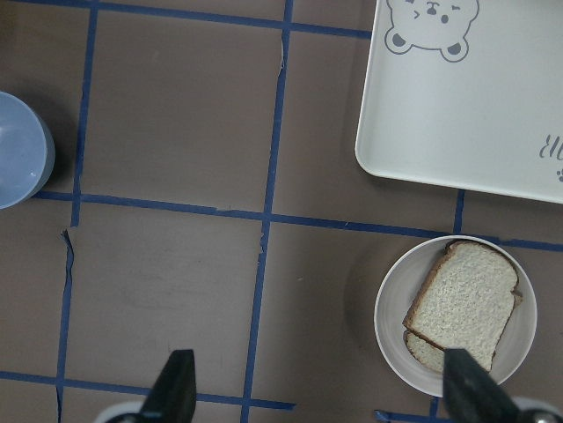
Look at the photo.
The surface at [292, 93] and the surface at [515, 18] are 29.2 cm apart.
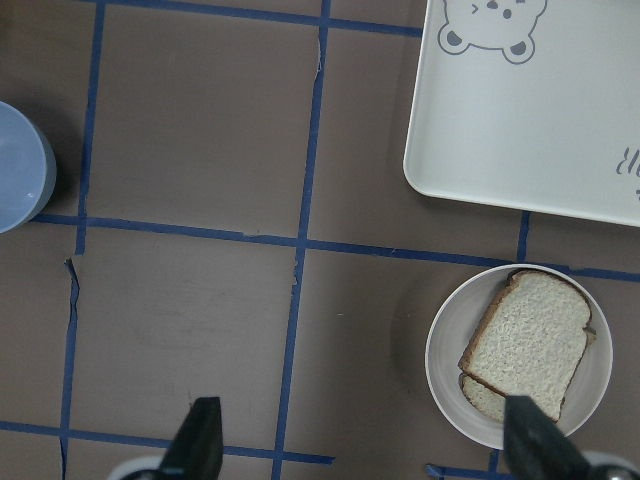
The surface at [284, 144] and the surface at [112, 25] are 22.3 cm apart.
